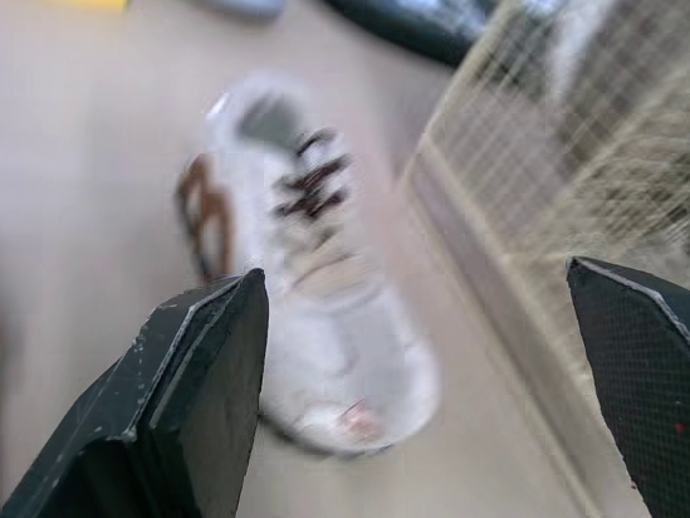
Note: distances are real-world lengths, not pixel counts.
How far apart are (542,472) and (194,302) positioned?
21.1 cm

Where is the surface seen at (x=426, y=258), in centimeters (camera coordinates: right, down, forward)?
(4.7, 0.0, 28.3)

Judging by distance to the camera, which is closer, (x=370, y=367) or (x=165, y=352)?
(x=165, y=352)

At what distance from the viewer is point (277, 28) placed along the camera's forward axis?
1.180ft

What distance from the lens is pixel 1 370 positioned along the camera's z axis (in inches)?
6.36

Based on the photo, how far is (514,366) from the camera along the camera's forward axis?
0.857 ft

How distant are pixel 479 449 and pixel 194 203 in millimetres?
166

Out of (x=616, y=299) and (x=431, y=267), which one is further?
(x=431, y=267)

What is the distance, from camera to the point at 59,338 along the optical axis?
17.4cm

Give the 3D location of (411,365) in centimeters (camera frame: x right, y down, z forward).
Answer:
(2.9, 4.6, 21.6)

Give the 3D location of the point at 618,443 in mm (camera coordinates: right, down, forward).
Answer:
(46, 31, 80)

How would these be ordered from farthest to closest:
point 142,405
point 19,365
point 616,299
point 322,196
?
1. point 322,196
2. point 19,365
3. point 616,299
4. point 142,405

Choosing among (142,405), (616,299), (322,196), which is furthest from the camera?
(322,196)

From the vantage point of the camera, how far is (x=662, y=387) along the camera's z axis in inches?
2.69

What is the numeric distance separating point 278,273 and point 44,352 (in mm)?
86

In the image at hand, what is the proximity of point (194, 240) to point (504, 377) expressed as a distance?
16.7 cm

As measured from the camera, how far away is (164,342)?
6.9 cm

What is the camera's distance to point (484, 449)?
22.1cm

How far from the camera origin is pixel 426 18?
42.9 cm

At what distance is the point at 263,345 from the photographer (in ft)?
0.328

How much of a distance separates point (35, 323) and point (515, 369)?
0.716 feet

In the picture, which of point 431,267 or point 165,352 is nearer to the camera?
point 165,352
